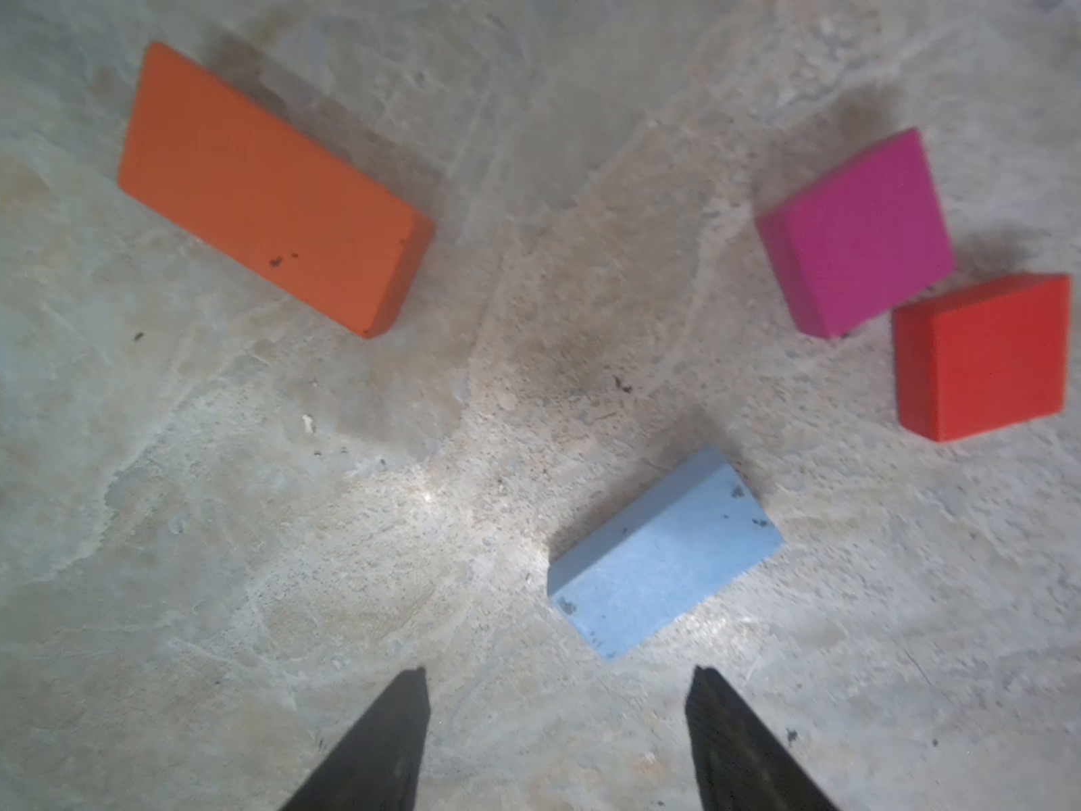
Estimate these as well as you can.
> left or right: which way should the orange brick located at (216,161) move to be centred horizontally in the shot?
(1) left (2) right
(2) right
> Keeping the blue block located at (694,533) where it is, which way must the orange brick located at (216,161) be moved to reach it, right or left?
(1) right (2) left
(1) right
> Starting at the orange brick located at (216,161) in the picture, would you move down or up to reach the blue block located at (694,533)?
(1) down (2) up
(1) down
